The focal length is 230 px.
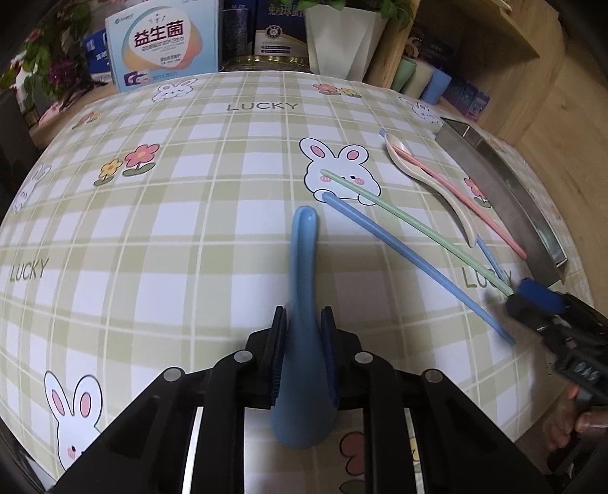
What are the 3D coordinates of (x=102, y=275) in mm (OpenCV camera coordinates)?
(-146, 17, 124)

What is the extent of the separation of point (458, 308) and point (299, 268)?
0.129 meters

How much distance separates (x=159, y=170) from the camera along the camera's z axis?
0.587ft

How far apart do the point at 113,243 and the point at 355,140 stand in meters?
0.258

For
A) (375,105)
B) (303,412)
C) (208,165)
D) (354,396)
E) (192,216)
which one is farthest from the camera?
(375,105)

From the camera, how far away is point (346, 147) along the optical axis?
0.228 metres

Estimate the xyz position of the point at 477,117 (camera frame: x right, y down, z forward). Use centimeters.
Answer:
(56.3, -43.4, 49.4)

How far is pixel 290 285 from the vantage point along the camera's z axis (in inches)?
5.64

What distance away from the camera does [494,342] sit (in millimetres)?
139

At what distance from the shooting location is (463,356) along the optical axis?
132mm

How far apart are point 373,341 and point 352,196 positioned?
4.60 inches

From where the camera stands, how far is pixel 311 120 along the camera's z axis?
0.815 feet

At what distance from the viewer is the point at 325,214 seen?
176 mm

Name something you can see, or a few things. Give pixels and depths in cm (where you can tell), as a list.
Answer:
- blue-and-white box (163, 41)
- blue spoon (304, 266): 14.7 cm
- tray (505, 186)
- white flower pot (341, 41)

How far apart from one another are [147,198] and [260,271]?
11.9 cm

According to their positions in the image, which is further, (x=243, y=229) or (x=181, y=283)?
(x=243, y=229)

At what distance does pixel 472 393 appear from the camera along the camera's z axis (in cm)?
11.7

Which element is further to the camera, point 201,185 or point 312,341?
point 201,185
